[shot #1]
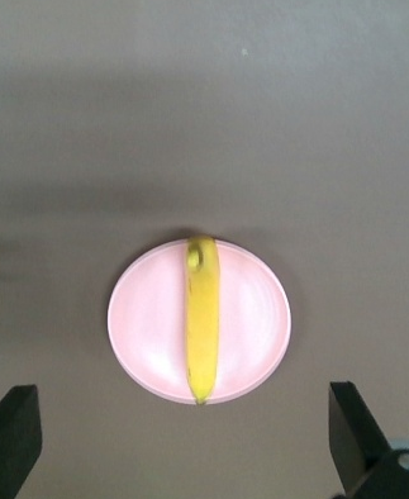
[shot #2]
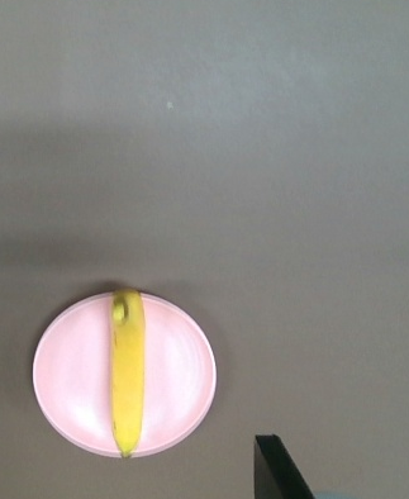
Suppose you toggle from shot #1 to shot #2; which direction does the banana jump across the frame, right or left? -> Left
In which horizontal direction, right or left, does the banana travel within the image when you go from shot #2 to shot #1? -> Right
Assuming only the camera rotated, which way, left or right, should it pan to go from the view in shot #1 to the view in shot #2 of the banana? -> Right
